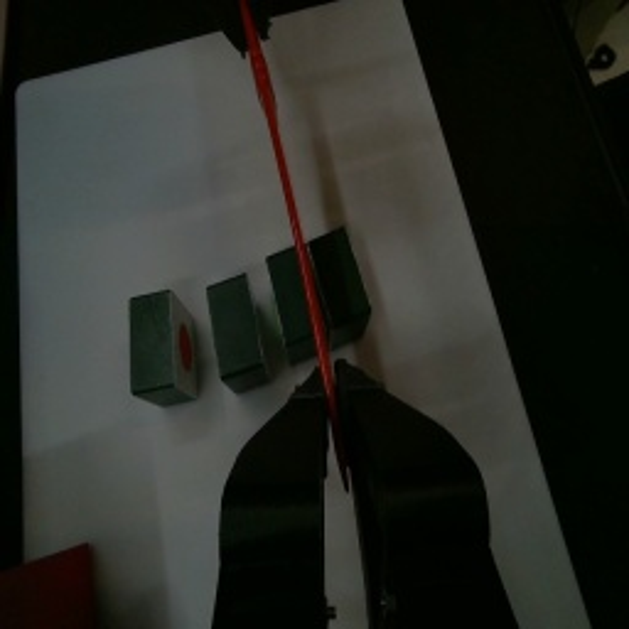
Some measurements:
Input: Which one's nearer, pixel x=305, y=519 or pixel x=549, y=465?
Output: pixel x=305, y=519
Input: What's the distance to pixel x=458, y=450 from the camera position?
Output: about 0.079 m
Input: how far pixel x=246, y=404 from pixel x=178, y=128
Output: about 0.132 m
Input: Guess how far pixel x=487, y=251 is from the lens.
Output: about 0.207 m
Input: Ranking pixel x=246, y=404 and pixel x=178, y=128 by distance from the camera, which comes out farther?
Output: pixel x=178, y=128
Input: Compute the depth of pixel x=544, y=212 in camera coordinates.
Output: about 0.211 m
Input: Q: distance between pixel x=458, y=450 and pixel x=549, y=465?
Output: about 0.138 m
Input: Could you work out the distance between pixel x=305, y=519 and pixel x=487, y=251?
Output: about 0.176 m
